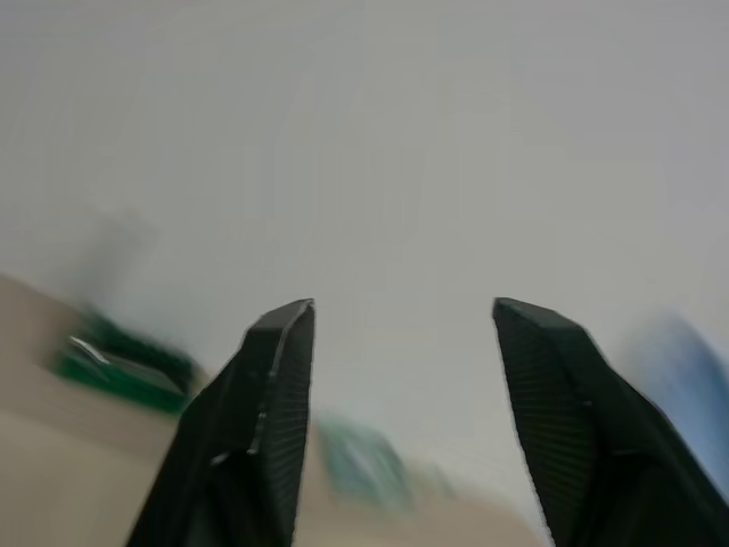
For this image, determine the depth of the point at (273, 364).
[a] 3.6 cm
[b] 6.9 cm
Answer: b
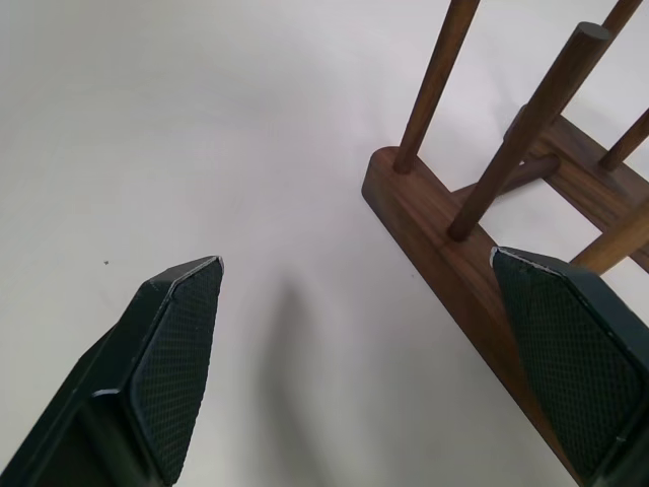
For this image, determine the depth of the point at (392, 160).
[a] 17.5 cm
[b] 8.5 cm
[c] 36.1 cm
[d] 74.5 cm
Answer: a
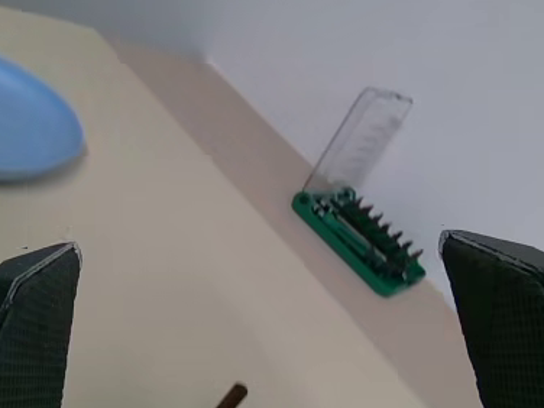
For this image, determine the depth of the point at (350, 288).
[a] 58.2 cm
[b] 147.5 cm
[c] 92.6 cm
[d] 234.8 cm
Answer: a
